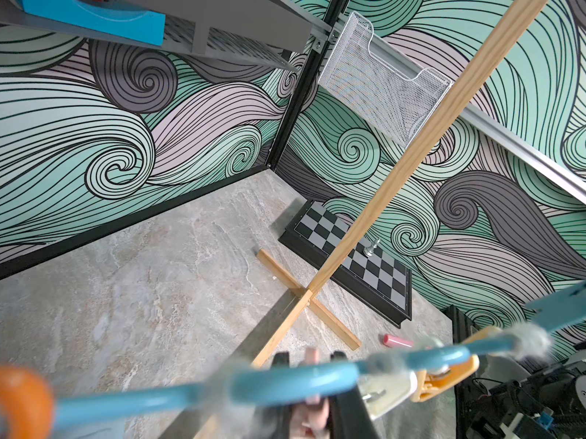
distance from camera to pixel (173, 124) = 47.7 centimeters.
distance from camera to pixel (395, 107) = 56.3 centimeters.
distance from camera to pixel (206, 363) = 36.8 centimeters.
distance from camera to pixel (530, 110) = 51.0 centimeters.
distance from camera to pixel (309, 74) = 70.7 centimeters.
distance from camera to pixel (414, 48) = 57.6 centimeters.
